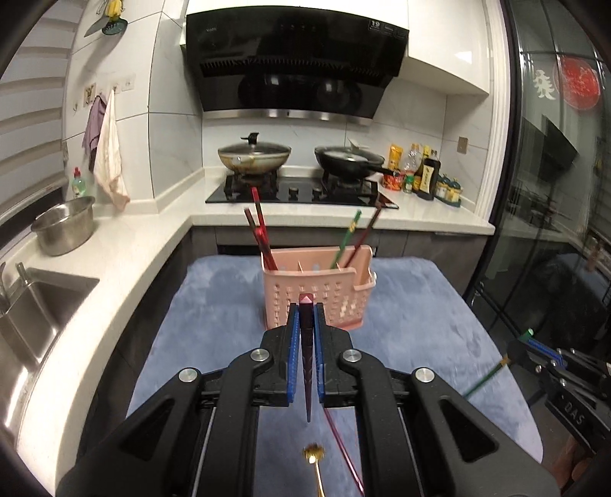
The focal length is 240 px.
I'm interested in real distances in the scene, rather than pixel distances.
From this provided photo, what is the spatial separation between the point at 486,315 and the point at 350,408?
1190mm

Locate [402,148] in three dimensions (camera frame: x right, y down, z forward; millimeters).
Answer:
(583, -599, 1238)

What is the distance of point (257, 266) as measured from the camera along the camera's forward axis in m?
0.581

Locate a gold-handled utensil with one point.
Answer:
(314, 459)

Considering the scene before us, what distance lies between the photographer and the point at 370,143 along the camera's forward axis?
1214 mm

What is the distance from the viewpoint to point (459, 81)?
0.727 metres

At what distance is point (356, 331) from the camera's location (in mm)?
418

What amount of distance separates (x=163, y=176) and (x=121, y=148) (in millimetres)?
208

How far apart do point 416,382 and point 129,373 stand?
20.54 inches

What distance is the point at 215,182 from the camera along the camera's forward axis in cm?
106.3

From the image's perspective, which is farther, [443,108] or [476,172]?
[443,108]

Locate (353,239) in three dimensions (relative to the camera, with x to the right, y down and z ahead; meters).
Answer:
(0.172, -0.032, 0.837)

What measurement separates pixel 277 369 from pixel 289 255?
316 mm

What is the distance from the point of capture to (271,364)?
7.3cm

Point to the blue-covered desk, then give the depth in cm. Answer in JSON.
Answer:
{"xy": [438, 306], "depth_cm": 48.4}

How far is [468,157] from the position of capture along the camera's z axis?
1.002 m

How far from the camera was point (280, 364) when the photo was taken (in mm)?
73

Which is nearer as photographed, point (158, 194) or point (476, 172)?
point (158, 194)

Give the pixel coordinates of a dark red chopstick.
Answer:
[306,344]

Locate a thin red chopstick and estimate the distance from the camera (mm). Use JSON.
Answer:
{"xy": [343, 447], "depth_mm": 225}

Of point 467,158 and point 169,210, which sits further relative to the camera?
point 467,158
